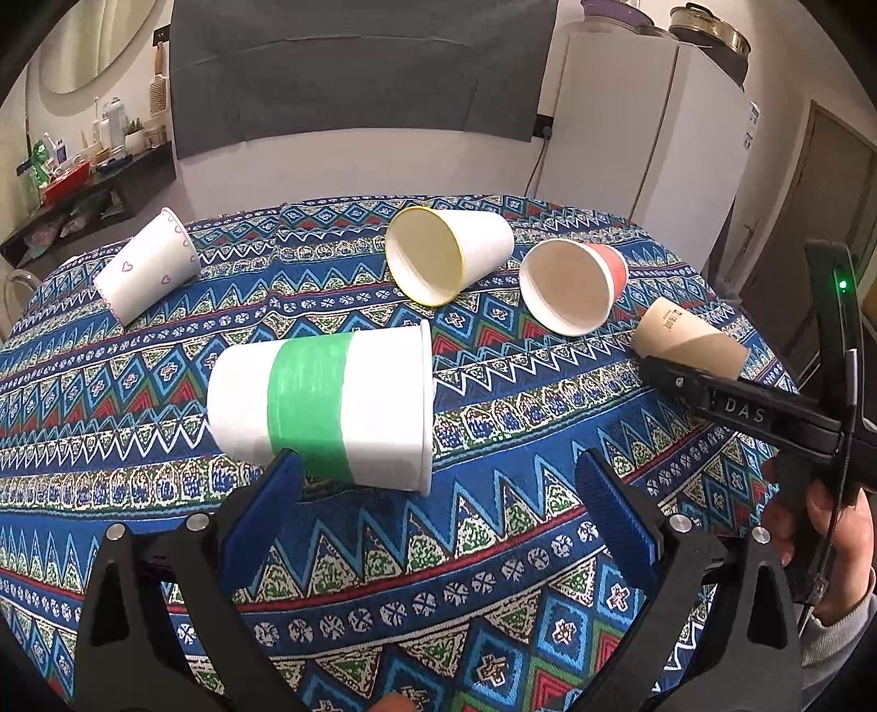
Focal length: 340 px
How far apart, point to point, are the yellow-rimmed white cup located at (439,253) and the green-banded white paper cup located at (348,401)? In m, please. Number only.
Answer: 0.149
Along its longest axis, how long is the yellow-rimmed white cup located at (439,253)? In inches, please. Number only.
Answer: 3.8
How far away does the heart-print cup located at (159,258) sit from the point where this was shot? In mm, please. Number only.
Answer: 193
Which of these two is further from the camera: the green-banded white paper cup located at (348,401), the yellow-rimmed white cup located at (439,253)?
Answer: yellow-rimmed white cup
